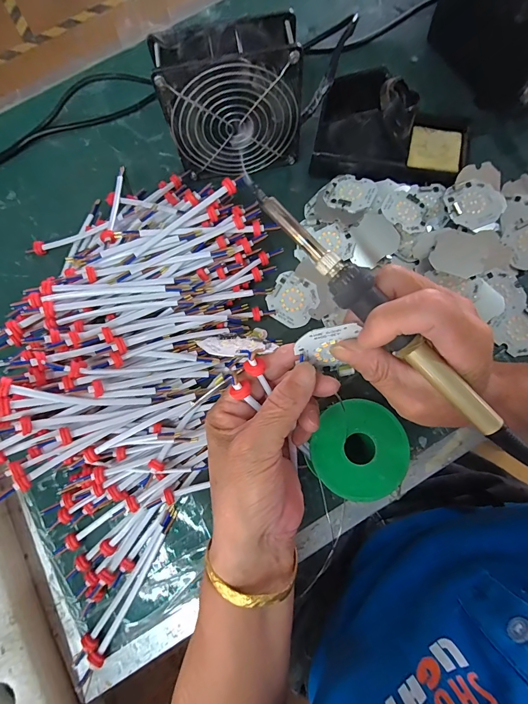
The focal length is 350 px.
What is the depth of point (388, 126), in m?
0.298
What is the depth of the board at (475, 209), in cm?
33.2
